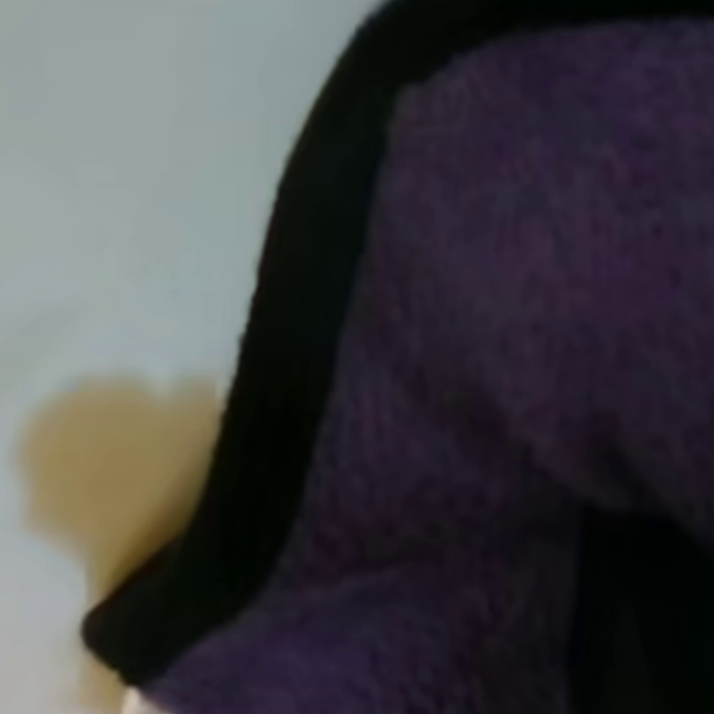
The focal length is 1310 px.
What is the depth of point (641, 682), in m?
0.09
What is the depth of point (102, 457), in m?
0.15
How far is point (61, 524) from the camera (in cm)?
14.9
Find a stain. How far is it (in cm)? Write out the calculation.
Pixel: (111, 457)
Endpoints: (37, 531), (215, 383)
Size in pixels = √((215 - 37)² + (531 - 383)²) = 231 px
Physical size ≈ 2.7 cm
Depth = focal length · physical size / size in pixels = 1310 · 2.7 / 231 = 15.3 cm
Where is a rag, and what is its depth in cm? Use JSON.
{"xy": [609, 325], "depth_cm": 11.2}
